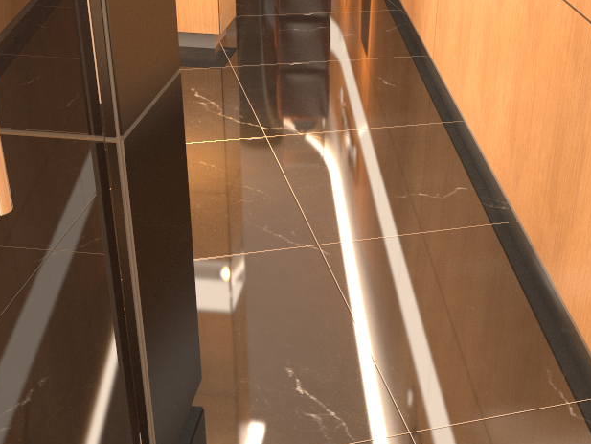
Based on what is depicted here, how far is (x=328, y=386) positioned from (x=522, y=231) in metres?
1.17

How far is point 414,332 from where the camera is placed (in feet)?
8.58

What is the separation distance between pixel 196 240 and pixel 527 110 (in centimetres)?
127

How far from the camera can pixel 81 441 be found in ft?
4.43

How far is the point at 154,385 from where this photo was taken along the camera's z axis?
1910 millimetres

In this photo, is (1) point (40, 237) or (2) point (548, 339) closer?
(1) point (40, 237)

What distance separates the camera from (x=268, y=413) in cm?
230

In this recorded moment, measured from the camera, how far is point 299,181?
3531 mm

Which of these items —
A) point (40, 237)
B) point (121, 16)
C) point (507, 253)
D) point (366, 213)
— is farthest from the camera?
point (366, 213)

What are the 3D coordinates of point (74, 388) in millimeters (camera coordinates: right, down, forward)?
(-329, 249, 1304)

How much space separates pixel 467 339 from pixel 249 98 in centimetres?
218

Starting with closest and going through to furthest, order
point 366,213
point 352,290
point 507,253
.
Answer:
point 352,290 → point 507,253 → point 366,213

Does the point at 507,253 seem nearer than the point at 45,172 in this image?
No

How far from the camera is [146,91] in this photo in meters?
1.70

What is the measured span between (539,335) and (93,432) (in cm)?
159

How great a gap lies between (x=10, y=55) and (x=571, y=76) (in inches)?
73.5

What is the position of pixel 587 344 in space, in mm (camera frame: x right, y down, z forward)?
(836, 352, 2373)

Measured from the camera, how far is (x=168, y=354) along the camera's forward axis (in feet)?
6.56

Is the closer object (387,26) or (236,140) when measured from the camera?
(236,140)

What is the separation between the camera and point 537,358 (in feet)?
8.19

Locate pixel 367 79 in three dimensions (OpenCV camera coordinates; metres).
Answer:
(0.39, -0.78, 4.64)

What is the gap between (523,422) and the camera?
7.40 feet

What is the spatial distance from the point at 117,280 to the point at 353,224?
5.38 feet
